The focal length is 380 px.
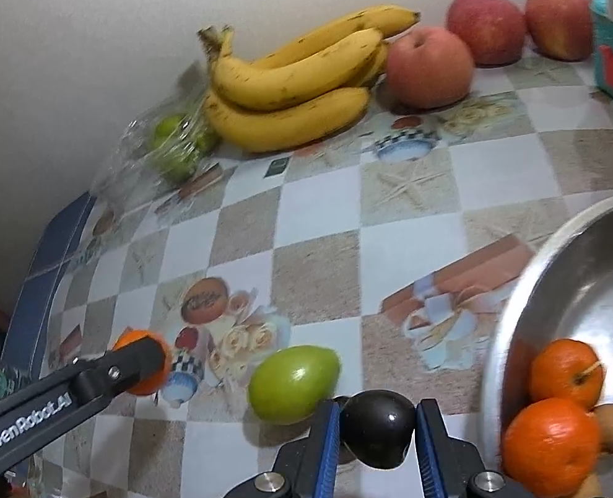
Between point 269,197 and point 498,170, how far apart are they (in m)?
0.180

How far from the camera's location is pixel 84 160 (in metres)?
0.574

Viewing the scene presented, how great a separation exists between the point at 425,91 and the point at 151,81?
375 millimetres

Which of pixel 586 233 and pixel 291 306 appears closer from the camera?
pixel 586 233

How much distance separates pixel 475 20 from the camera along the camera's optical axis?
0.265 m

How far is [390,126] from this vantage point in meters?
0.301

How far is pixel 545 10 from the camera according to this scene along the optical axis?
0.780 feet

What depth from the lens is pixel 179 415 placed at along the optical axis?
249mm

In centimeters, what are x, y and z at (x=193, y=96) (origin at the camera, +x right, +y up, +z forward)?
(-15.1, 20.0, 45.3)

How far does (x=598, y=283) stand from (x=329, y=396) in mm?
157

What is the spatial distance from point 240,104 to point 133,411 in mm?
286

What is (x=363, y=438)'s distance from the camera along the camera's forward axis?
107mm

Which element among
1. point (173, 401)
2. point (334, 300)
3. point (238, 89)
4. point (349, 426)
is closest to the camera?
point (349, 426)

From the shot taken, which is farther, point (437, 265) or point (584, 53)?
point (584, 53)

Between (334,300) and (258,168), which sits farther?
(258,168)

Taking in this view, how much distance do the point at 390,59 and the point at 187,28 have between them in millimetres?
274

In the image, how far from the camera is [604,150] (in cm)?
19.7

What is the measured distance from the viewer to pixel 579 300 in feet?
0.507

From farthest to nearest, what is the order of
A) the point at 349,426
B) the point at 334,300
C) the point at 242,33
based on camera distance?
the point at 242,33 > the point at 334,300 > the point at 349,426

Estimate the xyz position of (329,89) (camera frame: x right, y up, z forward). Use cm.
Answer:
(1.5, 13.9, 31.0)

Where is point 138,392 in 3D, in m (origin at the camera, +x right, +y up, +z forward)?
(-0.093, -0.071, 0.179)

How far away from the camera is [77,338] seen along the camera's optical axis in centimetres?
37.8

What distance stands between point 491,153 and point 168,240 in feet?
0.969
